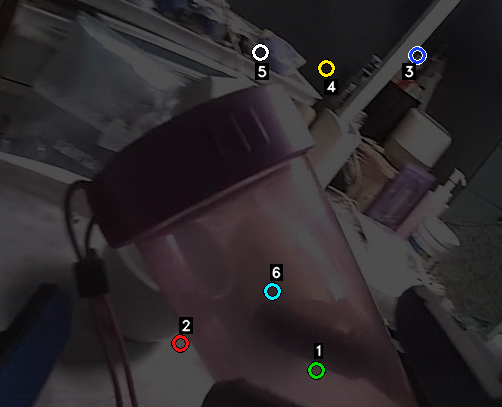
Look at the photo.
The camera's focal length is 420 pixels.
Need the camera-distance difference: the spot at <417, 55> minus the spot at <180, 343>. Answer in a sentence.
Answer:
The gap is 0.368 metres.
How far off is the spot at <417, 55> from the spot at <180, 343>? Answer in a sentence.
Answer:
That's roughly 0.611 metres.
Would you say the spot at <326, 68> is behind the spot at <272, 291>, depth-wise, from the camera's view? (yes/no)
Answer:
Yes.
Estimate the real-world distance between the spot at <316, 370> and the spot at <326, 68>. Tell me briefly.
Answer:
Estimated: 0.603 metres.
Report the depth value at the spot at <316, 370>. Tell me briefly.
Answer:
Somewhere near 0.117 metres.
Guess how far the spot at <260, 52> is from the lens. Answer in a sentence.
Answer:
The depth is 0.411 metres.
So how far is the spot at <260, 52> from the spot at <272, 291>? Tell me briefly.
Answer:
Just about 0.347 metres.
